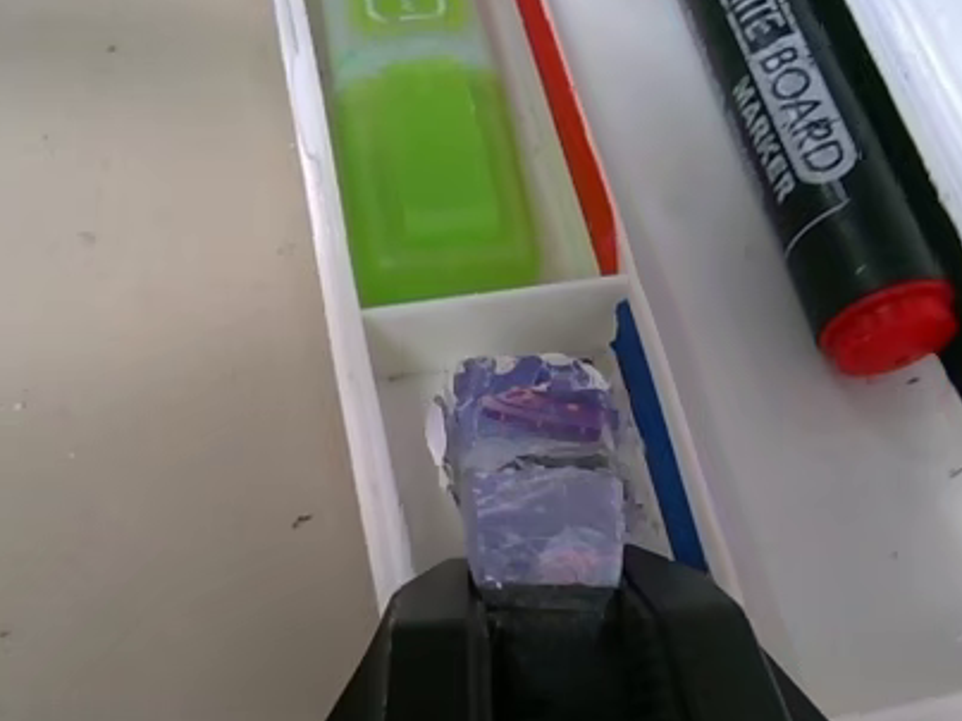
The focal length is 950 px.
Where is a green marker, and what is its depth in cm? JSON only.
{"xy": [433, 182], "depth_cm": 13.5}
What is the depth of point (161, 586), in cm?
12.4
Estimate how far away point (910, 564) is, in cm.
12.8
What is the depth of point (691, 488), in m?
0.122
